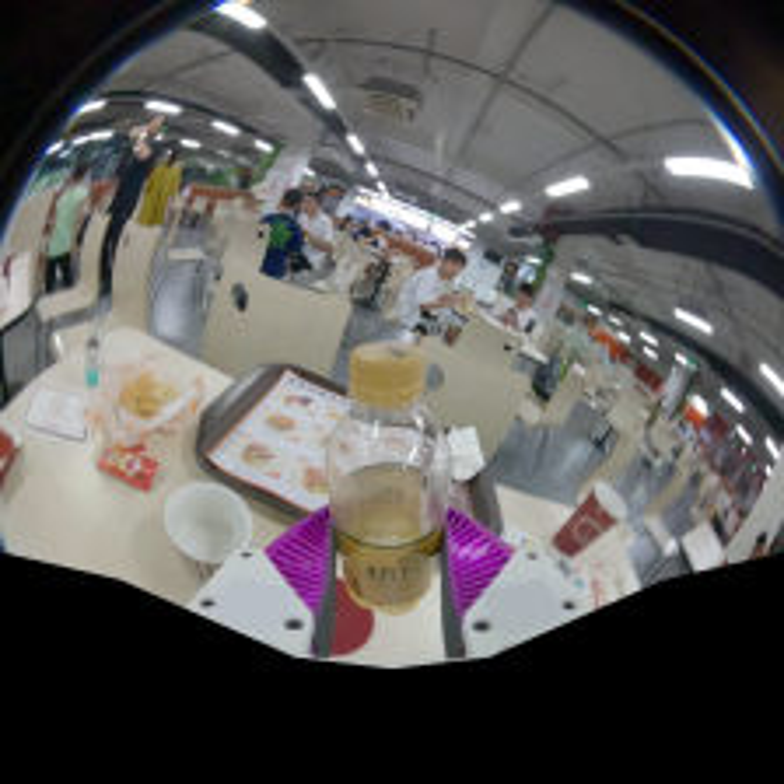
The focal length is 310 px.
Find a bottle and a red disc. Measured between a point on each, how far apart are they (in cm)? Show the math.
Bottle: pixel (386, 460), depth ≈ 9.4 cm
Red disc: pixel (355, 624), depth ≈ 22.3 cm
Gap in the image plane ≈ 20.2 cm
Depth gap = 22.3 − 9.4 = 12.9 cm
Distance = √(gap in the image plane² + depth gap²) = √(20.2² + 12.9²) = 24.0 cm
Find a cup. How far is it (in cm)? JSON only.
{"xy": [208, 523], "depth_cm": 23.0}
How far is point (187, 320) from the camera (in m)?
2.072
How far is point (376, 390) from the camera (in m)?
0.092
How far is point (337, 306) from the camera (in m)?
0.677
